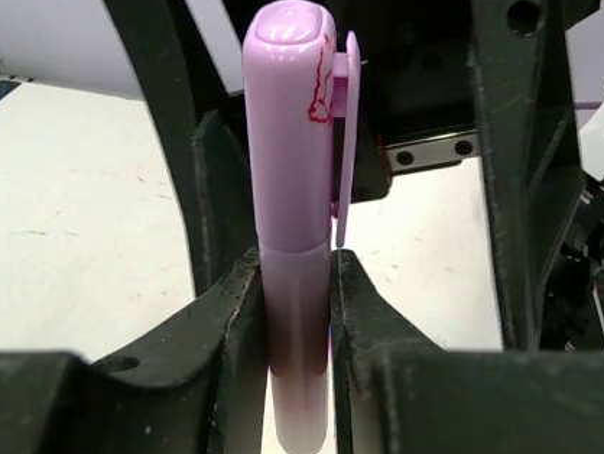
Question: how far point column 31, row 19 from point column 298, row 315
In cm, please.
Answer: 85.3 cm

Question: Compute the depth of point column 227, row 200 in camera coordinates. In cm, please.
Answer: 16.0 cm

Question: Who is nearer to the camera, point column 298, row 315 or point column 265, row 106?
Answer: point column 265, row 106

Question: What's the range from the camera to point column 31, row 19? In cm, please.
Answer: 80.7 cm

